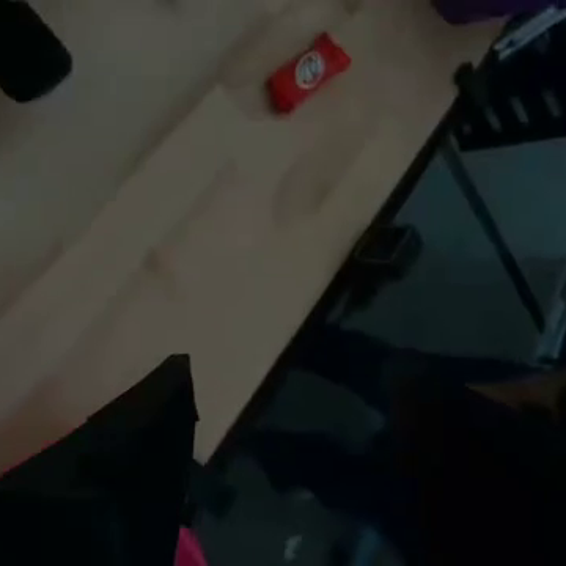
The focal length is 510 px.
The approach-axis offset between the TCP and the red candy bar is 379 mm.
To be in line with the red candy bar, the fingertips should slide 54 mm right.
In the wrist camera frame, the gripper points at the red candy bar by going up.
